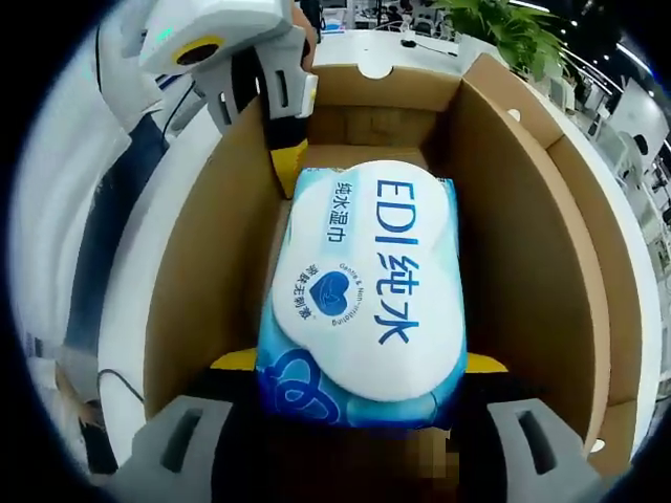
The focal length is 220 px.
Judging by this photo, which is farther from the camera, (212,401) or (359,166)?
(359,166)

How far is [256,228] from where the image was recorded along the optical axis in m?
0.129

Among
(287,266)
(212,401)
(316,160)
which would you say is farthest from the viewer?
(316,160)

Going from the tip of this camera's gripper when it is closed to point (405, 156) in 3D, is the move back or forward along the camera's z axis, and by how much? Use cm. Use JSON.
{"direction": "forward", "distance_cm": 7.0}

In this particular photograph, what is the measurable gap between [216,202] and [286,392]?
8.5cm

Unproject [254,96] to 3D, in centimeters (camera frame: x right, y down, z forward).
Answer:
(-6.7, -11.1, 11.4)

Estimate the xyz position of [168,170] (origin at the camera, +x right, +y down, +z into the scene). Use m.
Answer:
(-0.254, -0.120, 0.215)

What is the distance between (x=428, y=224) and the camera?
0.091 metres

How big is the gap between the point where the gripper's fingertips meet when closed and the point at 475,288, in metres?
0.079

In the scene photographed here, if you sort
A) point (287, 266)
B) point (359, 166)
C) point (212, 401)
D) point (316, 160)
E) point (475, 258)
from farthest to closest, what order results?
point (316, 160) → point (475, 258) → point (359, 166) → point (287, 266) → point (212, 401)

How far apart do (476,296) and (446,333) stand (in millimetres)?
74

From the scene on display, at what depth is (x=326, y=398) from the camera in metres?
0.067

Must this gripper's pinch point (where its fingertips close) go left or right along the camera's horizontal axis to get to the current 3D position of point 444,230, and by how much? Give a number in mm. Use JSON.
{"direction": "right", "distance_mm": 30}

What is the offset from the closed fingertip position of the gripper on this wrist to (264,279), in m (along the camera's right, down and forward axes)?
(-0.069, -0.039, 0.016)

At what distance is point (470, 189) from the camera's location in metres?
0.139

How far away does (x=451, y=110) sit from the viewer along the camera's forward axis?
0.497ft

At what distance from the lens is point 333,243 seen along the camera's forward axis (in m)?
0.087

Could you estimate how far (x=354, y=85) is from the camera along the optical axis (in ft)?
0.463

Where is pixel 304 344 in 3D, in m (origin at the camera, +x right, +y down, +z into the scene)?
(-0.016, 0.031, 0.071)

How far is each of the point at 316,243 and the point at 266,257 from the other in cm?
7.5

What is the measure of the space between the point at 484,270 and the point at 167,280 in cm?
16.0

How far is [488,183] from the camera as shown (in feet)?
0.384

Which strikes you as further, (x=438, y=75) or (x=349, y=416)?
(x=438, y=75)

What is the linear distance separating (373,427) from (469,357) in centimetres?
5.6

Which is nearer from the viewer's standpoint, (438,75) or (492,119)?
(492,119)

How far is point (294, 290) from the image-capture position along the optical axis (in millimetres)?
79

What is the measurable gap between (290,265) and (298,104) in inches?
4.02
